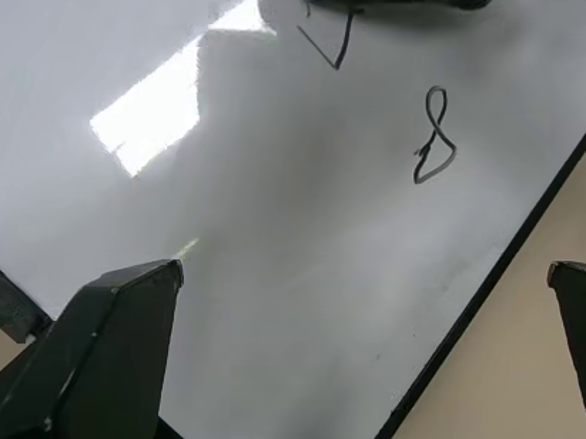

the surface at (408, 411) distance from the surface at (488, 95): 11.5 cm.
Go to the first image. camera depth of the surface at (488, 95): 20.3 cm.
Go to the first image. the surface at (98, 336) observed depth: 7.0 cm.
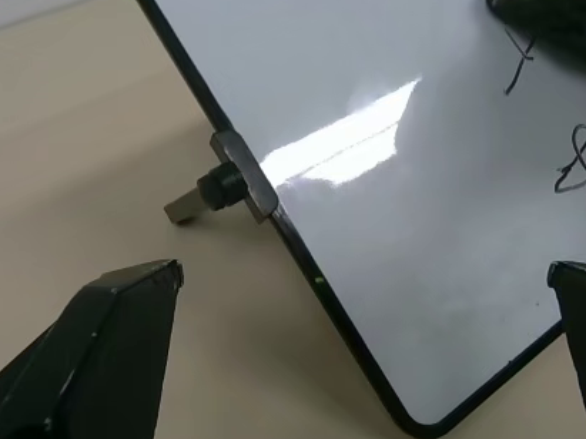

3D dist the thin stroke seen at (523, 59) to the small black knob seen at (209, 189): 14.7 cm.
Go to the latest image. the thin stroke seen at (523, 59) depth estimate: 23.5 cm.
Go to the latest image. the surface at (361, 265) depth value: 19.6 cm.
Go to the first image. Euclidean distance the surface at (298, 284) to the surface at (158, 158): 5.3 cm.
